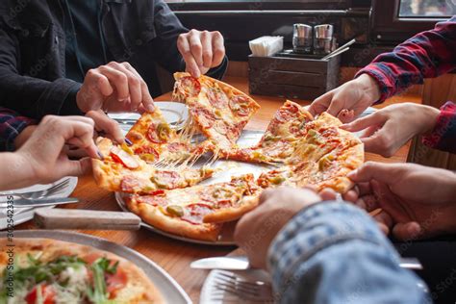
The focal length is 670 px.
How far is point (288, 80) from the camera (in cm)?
131.1
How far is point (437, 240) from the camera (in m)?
0.815
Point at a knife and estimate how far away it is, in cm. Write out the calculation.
Position in the image: (246, 266)
Endpoints: (190, 264), (421, 266)
Apparent span = sqrt((421 - 190)**2 + (266 - 264)**2) = 231 px
Physical span ~ 25.0 cm
Distance = focal length * physical span / apparent span = 670 * 25.0 / 231 = 72.5 cm
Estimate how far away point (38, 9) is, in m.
1.210
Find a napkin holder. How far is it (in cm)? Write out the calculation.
Position in the image: (292, 75)
Endpoints: (248, 75), (338, 74)
Apparent span = sqrt((338 - 248)**2 + (75 - 74)**2) = 90 px
Physical span ~ 17.6 cm
Distance = focal length * physical span / apparent span = 670 * 17.6 / 90 = 131.0 cm
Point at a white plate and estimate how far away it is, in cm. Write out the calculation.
Position in the image: (167, 111)
Endpoints: (111, 117), (188, 112)
Apparent span = sqrt((188 - 111)**2 + (117 - 112)**2) = 77 px
Physical span ~ 13.5 cm
Distance = focal length * physical span / apparent span = 670 * 13.5 / 77 = 117.5 cm
